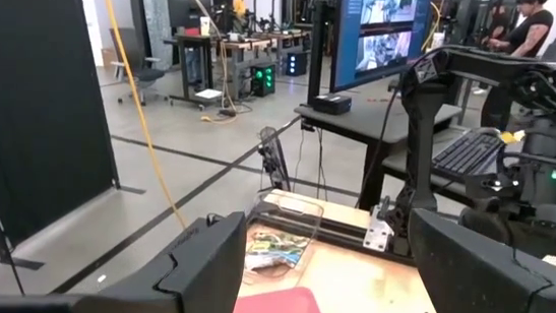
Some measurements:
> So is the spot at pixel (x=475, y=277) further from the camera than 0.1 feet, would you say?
Yes
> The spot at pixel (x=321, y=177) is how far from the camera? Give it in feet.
9.7 feet
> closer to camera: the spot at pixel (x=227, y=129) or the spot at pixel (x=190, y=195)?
The spot at pixel (x=190, y=195)
